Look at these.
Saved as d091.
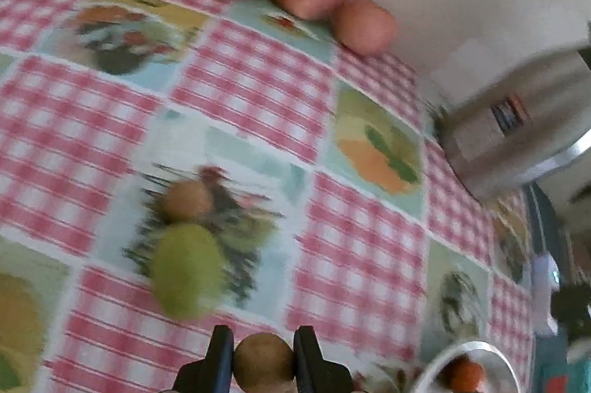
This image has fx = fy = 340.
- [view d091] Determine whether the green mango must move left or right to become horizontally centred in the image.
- right
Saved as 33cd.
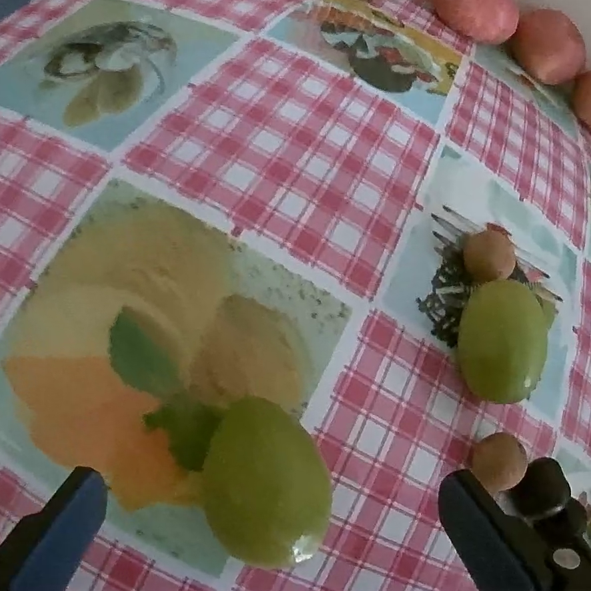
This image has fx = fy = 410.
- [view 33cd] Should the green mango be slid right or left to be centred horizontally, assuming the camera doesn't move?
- left
